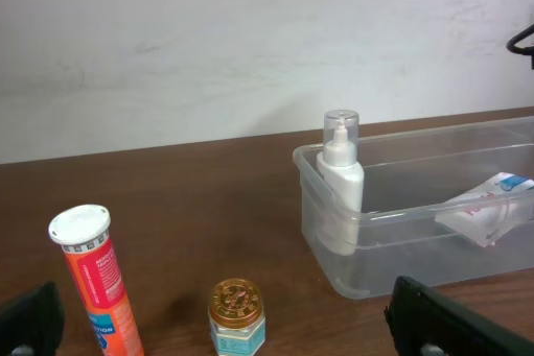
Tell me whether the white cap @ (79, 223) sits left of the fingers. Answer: Yes
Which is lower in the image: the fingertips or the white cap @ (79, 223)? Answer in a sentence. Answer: In the image, the fingertips appear lower than the white cap @ (79, 223).
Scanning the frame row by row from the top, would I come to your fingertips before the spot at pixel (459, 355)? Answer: Yes.
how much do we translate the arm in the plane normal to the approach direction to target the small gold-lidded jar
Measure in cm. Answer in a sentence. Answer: Correction is 0.6 cm right and 11.5 cm down.
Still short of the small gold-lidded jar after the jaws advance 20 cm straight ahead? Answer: No
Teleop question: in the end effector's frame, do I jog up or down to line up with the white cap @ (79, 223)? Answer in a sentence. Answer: It's down.
